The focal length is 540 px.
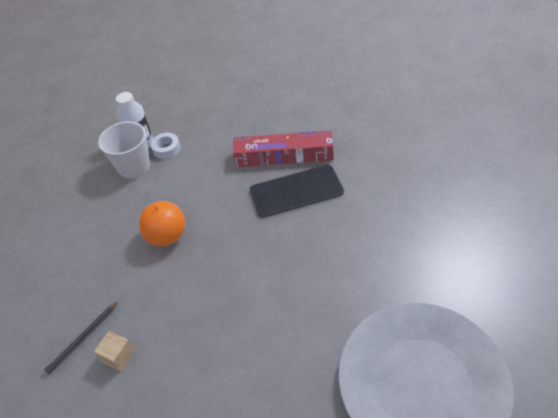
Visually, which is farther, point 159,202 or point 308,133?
point 308,133

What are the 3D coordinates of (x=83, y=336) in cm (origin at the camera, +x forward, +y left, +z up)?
(80.9, 28.7, -18.7)

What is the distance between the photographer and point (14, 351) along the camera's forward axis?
2.668 ft

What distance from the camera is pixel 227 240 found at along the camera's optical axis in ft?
2.986

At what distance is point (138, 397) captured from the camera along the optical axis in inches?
29.63

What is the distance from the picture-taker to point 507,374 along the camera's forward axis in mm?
706

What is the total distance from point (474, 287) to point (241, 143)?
0.471m

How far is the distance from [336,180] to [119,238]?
1.271 ft

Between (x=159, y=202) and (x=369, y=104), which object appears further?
(x=369, y=104)

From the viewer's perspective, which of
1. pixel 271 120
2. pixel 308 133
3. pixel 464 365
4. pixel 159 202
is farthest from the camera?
pixel 271 120

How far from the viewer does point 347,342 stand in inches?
29.64

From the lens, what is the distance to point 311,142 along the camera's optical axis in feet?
3.236

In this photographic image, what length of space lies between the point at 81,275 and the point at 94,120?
389 millimetres

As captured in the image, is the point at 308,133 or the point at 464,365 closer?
the point at 464,365

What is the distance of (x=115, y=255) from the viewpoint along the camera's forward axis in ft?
2.983

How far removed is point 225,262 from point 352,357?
259 millimetres

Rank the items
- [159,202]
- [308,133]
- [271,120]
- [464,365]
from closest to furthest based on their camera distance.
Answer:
1. [464,365]
2. [159,202]
3. [308,133]
4. [271,120]

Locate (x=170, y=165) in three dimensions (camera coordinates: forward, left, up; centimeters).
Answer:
(103.4, 20.5, 8.3)

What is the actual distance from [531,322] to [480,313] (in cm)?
6.9

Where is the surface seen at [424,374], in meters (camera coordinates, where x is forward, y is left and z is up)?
(0.734, -0.195, -0.222)

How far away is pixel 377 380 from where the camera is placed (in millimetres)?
734

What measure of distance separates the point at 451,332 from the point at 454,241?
0.168m

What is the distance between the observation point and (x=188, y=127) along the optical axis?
1098mm
